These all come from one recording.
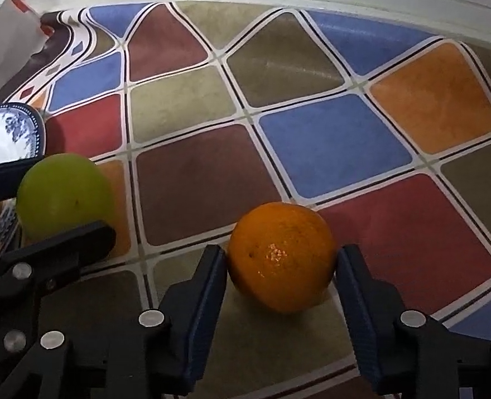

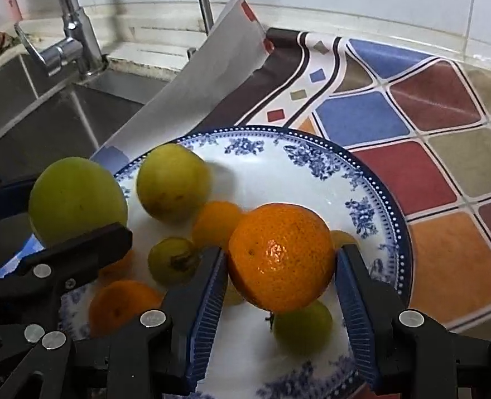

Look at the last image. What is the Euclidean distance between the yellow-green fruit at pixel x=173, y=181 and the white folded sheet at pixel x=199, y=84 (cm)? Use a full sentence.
The straight-line distance between the yellow-green fruit at pixel x=173, y=181 and the white folded sheet at pixel x=199, y=84 is 12.9 centimetres.
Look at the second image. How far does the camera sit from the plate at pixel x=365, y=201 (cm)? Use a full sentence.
Measured from the camera, the plate at pixel x=365, y=201 is 20.3 centimetres away.
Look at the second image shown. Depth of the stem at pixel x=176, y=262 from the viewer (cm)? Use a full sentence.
The camera sees the stem at pixel x=176, y=262 at a depth of 18.0 centimetres.
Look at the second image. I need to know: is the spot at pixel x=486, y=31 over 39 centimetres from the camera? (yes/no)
no
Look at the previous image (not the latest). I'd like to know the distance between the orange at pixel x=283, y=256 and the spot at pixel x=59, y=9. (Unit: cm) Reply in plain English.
Straight-line distance, the orange at pixel x=283, y=256 to the spot at pixel x=59, y=9: 36.7 centimetres.
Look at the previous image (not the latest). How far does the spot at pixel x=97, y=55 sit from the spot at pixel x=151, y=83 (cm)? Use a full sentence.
From the spot at pixel x=151, y=83 to the spot at pixel x=97, y=55 it is 10.3 centimetres.
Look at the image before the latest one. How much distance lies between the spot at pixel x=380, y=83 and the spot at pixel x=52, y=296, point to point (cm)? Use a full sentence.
The 3D distance between the spot at pixel x=380, y=83 and the spot at pixel x=52, y=296 comes to 22.8 centimetres.
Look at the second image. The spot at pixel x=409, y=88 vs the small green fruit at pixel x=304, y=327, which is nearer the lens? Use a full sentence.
Of the spot at pixel x=409, y=88 and the small green fruit at pixel x=304, y=327, nearest the camera position is the small green fruit at pixel x=304, y=327.
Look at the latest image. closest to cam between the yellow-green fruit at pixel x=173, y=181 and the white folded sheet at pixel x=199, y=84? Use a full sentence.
Weighing the yellow-green fruit at pixel x=173, y=181 against the white folded sheet at pixel x=199, y=84 for camera distance, the nearer is the yellow-green fruit.
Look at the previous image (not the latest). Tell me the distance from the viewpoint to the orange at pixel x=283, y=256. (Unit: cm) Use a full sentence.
Along the camera's viewing axis, the orange at pixel x=283, y=256 is 10.8 centimetres out.
